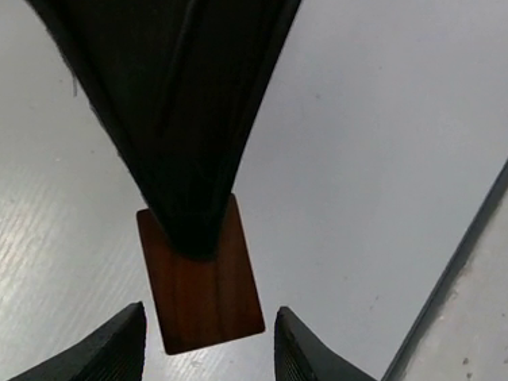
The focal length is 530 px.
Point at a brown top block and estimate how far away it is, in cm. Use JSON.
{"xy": [207, 301], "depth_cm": 15.3}
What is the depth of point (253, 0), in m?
0.125
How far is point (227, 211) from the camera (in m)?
0.155
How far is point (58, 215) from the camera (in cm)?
31.0
